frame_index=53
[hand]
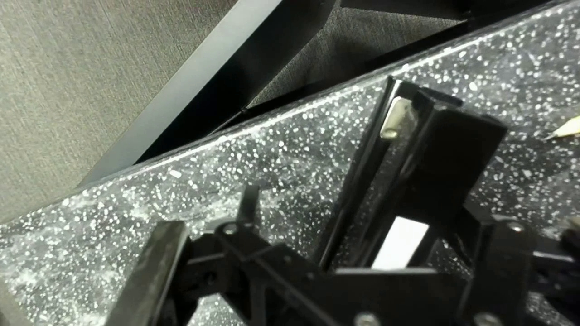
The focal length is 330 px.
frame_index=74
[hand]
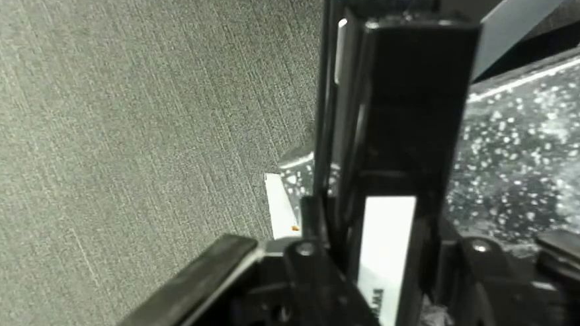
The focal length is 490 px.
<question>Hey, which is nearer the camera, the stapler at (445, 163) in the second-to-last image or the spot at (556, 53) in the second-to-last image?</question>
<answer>Should be the stapler at (445, 163) in the second-to-last image.</answer>
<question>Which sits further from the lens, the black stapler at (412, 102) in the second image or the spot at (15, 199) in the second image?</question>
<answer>The spot at (15, 199) in the second image, I'd say.</answer>
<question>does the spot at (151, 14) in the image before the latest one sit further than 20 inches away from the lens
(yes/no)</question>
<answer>Yes</answer>
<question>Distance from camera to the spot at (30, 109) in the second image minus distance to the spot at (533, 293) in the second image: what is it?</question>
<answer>Just about 39 inches.</answer>
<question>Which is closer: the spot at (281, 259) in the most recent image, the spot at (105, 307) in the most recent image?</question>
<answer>It's the spot at (281, 259) in the most recent image.</answer>
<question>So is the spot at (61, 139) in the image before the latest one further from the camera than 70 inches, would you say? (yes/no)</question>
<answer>No</answer>
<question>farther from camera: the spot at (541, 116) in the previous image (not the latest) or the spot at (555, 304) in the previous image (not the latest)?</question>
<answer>The spot at (541, 116) in the previous image (not the latest) sits farther back.</answer>
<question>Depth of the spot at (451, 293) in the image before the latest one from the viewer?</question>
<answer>Looks like 3 inches.</answer>
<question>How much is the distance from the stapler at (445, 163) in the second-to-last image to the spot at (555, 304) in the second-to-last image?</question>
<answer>Around 2 inches.</answer>
